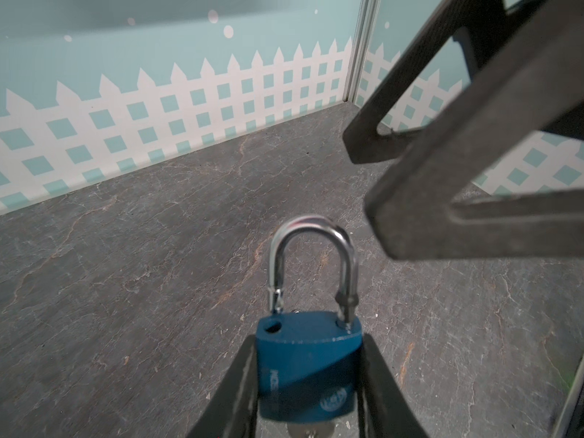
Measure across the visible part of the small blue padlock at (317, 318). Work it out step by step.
Real span: about 3.5 cm
Edge pixels: (259, 321), (355, 317)
Apparent span = sqrt((355 - 259)^2 + (321 - 317)^2) = 96 px
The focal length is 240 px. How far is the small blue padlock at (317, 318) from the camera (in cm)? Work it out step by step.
Distance = focal length * real span / apparent span = 240 * 3.5 / 96 = 8.8 cm
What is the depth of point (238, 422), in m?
0.07
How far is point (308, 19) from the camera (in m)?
0.59
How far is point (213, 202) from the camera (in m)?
0.47
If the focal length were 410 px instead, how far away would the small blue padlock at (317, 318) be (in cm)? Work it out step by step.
Distance = focal length * real span / apparent span = 410 * 3.5 / 96 = 14.9 cm
